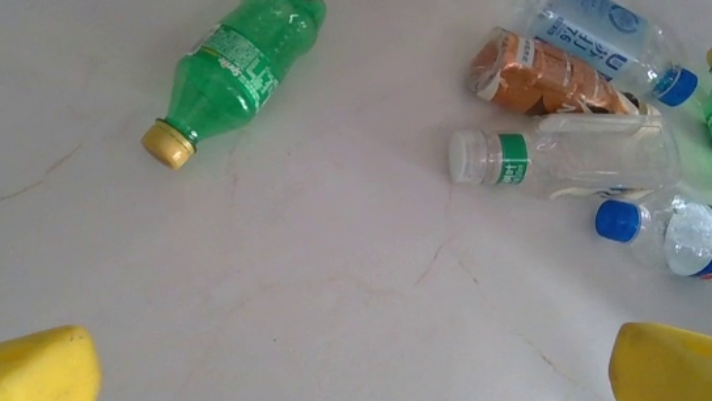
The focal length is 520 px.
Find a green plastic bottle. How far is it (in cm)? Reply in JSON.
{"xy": [229, 75], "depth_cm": 32.6}
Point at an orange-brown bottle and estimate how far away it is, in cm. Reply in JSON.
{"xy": [522, 75], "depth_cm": 37.7}
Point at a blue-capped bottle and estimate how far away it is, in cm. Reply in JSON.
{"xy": [563, 13], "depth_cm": 41.1}
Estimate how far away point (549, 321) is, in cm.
37.4
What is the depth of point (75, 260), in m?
0.325
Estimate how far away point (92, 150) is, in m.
0.350
